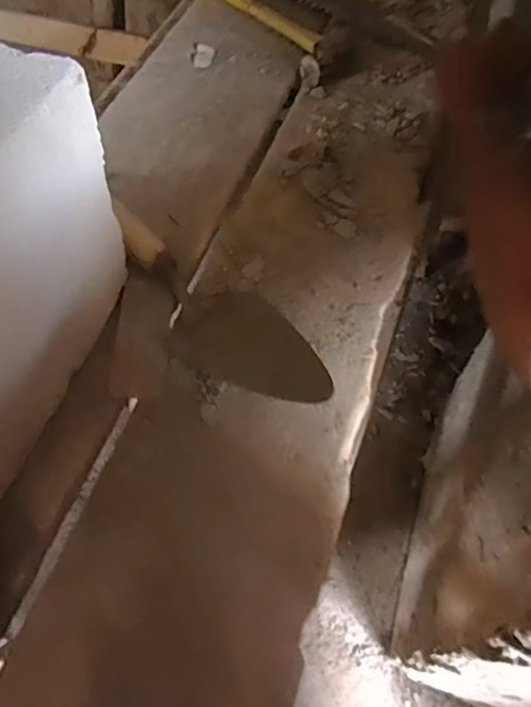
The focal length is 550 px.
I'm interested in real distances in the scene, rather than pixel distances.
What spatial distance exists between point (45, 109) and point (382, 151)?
0.38m

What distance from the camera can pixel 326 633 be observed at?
1279mm

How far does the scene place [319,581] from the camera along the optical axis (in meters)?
0.36

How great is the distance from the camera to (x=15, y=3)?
5.476 ft

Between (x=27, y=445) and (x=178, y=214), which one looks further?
(x=178, y=214)

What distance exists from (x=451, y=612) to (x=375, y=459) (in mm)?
651

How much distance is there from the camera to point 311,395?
0.38 m

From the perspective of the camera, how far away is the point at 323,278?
493mm

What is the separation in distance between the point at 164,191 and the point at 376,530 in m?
1.12

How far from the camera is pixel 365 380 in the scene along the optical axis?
0.44m

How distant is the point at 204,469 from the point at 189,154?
340mm

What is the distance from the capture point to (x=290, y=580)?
14.12 inches

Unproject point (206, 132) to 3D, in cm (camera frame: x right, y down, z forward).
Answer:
(-6.4, -23.8, 58.4)

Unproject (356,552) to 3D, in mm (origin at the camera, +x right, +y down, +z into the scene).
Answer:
(228, 501, 1384)

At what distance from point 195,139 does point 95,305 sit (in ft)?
0.83

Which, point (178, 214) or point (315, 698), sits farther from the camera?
point (315, 698)

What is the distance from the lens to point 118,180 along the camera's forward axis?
54.1 cm

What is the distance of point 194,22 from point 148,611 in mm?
655

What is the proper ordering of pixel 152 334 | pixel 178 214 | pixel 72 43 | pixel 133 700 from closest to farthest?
1. pixel 133 700
2. pixel 152 334
3. pixel 178 214
4. pixel 72 43

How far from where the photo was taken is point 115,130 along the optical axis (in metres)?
0.57

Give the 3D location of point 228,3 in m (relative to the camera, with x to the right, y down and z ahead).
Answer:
(-0.047, -0.447, 0.691)

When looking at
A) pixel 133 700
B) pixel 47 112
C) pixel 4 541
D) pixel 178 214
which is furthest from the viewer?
pixel 178 214
